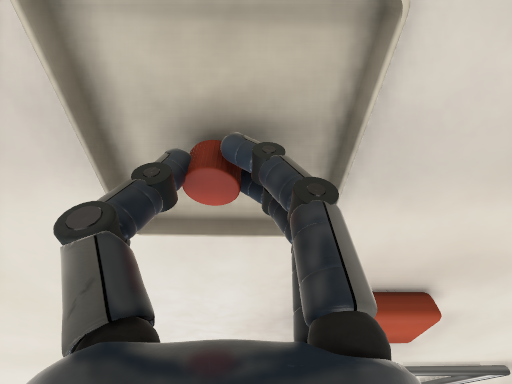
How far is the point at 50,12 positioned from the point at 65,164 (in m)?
0.085

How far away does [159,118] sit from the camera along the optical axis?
0.395ft

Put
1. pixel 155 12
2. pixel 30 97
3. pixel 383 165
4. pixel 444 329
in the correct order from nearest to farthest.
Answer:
pixel 155 12
pixel 30 97
pixel 383 165
pixel 444 329

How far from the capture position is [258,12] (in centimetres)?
9.3

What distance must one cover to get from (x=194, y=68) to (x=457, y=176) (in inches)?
6.82

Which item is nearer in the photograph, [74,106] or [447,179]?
[74,106]

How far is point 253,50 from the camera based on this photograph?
0.101 metres

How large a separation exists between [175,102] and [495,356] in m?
0.665

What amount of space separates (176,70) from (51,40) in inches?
1.75

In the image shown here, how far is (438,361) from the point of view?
0.447 metres

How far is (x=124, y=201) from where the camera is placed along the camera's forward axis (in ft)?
0.270

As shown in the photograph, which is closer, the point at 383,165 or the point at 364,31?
the point at 364,31

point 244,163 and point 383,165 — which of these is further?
point 383,165

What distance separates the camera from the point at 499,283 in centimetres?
25.2

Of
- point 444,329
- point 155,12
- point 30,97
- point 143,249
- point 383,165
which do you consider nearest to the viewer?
point 155,12

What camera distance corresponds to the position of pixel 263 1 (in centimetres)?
9.1

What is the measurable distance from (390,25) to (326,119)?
0.147ft

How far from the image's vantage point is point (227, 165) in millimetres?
108

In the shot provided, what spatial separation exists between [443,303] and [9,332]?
554 millimetres

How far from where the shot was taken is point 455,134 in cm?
13.6

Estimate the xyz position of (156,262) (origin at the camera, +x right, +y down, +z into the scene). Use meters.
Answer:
(-0.090, 0.064, 0.215)

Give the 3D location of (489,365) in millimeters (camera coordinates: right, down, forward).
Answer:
(462, 343, 471)

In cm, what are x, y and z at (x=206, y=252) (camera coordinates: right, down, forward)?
(-4.3, 5.2, 20.6)
